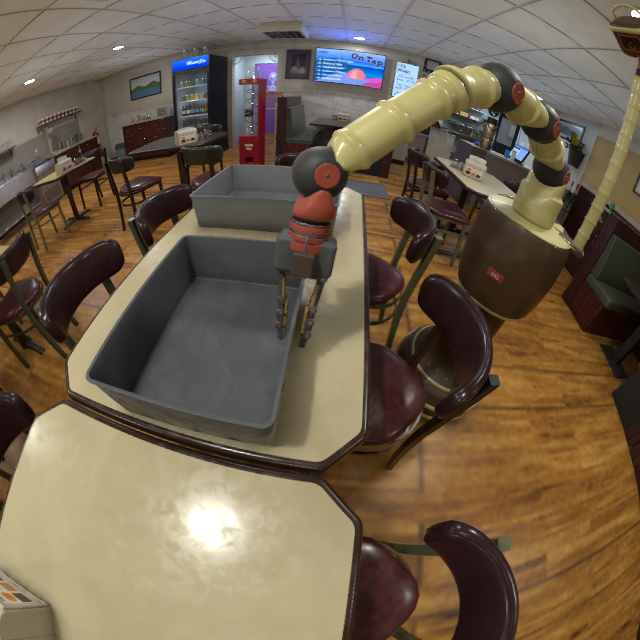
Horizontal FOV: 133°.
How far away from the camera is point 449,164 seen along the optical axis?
86.48 inches

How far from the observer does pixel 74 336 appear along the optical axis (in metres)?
1.348

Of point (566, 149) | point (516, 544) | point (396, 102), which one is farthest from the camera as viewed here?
point (566, 149)

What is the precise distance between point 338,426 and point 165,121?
20.110 ft

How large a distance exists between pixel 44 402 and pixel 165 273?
150.0 centimetres

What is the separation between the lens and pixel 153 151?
78.24 inches

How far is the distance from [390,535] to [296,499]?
849mm

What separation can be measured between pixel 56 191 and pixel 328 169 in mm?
6073

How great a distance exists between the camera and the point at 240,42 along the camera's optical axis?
301.3 centimetres

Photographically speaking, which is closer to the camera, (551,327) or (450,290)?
(450,290)

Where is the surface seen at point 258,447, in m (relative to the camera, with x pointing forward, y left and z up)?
(0.420, 0.103, -0.214)

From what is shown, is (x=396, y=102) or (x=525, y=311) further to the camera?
(x=525, y=311)

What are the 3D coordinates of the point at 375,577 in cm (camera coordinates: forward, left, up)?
(44.3, -13.3, -61.5)

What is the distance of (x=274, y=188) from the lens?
3.657ft

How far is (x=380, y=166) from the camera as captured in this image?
3.693m

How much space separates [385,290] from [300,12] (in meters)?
3.407

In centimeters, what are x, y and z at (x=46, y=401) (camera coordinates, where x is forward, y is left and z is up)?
(100.7, 163.3, -48.6)

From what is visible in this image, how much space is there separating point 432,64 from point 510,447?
5608mm

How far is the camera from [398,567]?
1.527 feet

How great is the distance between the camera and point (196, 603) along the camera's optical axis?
0.721 feet

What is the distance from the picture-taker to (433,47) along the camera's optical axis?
228.3 centimetres

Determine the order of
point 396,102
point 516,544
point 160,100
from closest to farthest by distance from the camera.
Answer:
point 396,102 < point 516,544 < point 160,100

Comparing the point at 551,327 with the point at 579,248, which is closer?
the point at 579,248
